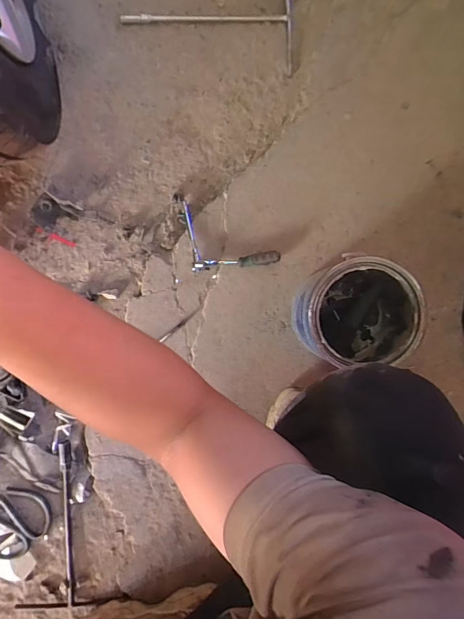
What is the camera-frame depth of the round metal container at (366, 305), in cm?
57.9
